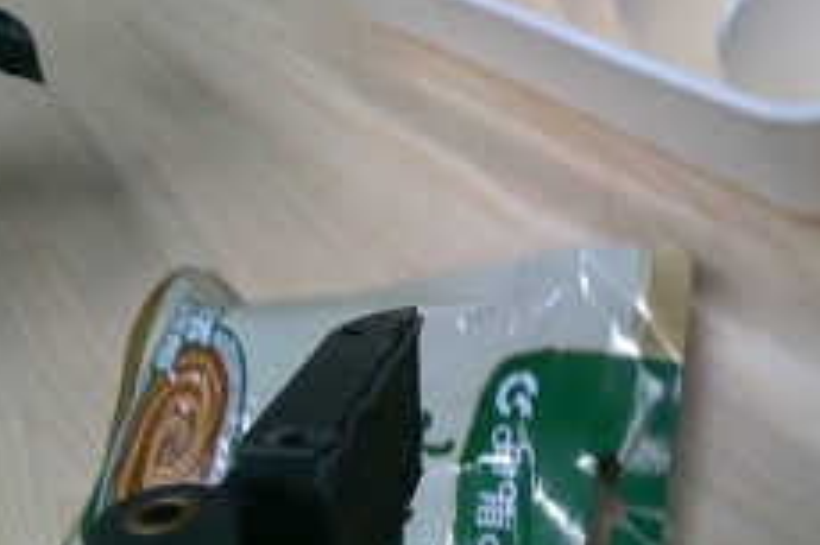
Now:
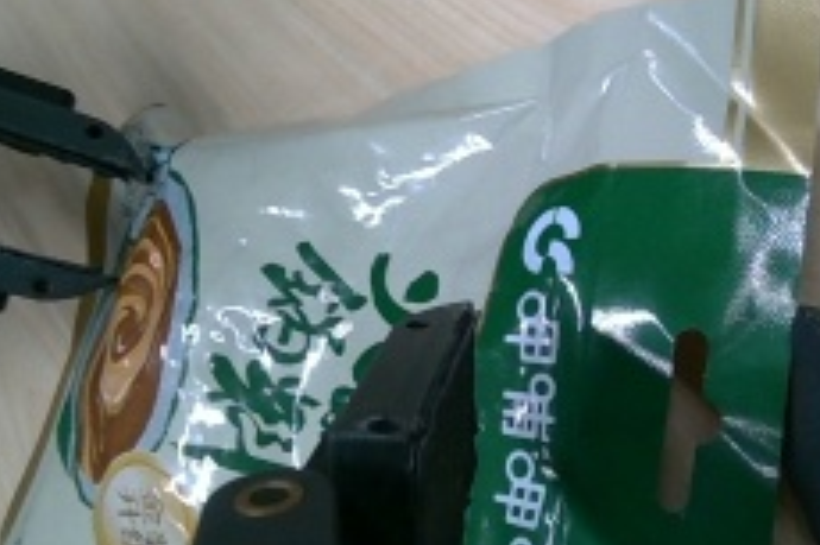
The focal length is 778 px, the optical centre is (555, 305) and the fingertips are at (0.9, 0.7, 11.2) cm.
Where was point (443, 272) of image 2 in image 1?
[435, 411]
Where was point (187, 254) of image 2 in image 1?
[235, 390]
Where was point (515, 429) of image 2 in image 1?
[486, 520]
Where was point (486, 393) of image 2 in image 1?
[467, 495]
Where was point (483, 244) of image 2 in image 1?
[465, 393]
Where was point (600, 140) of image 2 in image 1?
[551, 331]
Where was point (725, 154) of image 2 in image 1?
[631, 348]
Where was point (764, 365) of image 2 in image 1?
[654, 478]
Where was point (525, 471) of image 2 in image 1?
out of view
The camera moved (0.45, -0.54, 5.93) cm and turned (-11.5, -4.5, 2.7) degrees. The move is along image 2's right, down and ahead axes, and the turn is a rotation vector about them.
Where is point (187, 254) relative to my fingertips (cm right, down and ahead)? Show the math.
Same point in image 1: (235, 390)
Lens distortion: small
Corrected for the turn = (235, 390) rotated by (11.5, 4.5, -2.7) degrees = (306, 246)
Parallax in x = 306 - 187 = 119 px
Pixels from centre = 306 - 555 = -249 px
Depth = (focal length * move right - pixels from centre * move ahead) / parallax = (778 * 0.45 - (-249) * 5.93) / 119 = (350.1 - (-1476.57)) / 119 = 1826.67 / 119 = 15.4 cm
Right of the camera = (x - centre x) * depth / focal length = (187 - 555) * 15.4 / 778 = -7.3 cm
Down from the camera = (y - centre y) * depth / focal length = (254 - 305) * 15.4 / 778 = -1.0 cm
Offset = (right, down, depth) - fingertips = (-7.3, -1.0, 15.4) - (0.9, 0.7, 11.2) = (-8.2, -1.7, 4.2) cm
Would closing now pinch that exact spot? no
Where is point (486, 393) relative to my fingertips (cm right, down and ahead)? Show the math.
Same point in image 1: (467, 495)
Lens distortion: small
Corrected for the turn = (467, 495) rotated by (11.5, 4.5, -2.7) degrees = (535, 337)
Parallax in y = 337 - 393 = -56 px
Pixels from centre = 337 - 305 = 32 px
Depth = (focal length * move down - pixels from centre * move ahead) / parallax = (778 * (-0.54) - 32 * 5.93) / (-56) = (-420.12 - 189.76) / (-56) = -609.88 / (-56) = 10.9 cm
Right of the camera = (x - centre x) * depth / focal length = (486 - 555) * 10.9 / 778 = -1.0 cm
Down from the camera = (y - centre y) * depth / focal length = (393 - 305) * 10.9 / 778 = 1.2 cm
Offset = (right, down, depth) - fingertips = (-1.0, 1.2, 10.9) - (0.9, 0.7, 11.2) = (-1.9, 0.5, -0.3) cm
Would closing now pinch that exact spot? yes
